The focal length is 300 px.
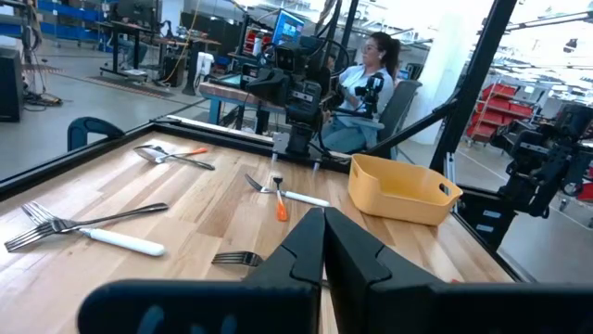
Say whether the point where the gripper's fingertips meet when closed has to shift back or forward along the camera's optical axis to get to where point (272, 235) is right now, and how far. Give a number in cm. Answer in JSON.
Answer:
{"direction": "forward", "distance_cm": 32.9}

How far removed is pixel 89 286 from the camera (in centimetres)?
28.4

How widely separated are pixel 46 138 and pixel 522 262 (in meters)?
4.10

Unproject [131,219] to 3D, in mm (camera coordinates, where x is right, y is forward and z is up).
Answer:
(-222, 396, -66)

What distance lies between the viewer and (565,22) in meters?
4.06

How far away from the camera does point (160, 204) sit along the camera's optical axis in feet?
1.46

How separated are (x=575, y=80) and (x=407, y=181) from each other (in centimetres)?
502.2

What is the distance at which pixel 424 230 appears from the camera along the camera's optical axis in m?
0.56

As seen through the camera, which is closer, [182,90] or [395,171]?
[395,171]

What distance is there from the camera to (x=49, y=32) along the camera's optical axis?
490.4cm

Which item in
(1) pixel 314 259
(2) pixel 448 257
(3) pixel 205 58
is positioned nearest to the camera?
(1) pixel 314 259

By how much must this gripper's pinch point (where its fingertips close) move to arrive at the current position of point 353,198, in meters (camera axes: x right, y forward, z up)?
(0.100, 0.490, -0.037)

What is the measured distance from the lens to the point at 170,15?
4680mm

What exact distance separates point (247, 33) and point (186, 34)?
2.14 m

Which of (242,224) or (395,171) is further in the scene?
(395,171)

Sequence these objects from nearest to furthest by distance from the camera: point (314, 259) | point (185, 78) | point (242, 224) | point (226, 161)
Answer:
point (314, 259)
point (242, 224)
point (226, 161)
point (185, 78)

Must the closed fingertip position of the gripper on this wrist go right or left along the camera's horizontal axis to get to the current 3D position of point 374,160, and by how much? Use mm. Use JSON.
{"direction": "right", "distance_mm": 159}

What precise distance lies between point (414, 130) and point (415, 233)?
295 millimetres

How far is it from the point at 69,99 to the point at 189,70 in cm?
175.0

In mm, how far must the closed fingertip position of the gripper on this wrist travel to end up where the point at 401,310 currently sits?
64

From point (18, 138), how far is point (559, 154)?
135.23 inches

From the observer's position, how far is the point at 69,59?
4974 mm

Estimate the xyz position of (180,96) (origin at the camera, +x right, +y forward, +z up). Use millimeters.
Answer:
(-1929, 4883, 1185)

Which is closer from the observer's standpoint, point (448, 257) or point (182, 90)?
point (448, 257)

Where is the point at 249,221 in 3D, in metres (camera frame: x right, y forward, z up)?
(-0.075, 0.460, -0.079)

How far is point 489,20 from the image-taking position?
0.65 m

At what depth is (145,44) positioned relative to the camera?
504.7 centimetres
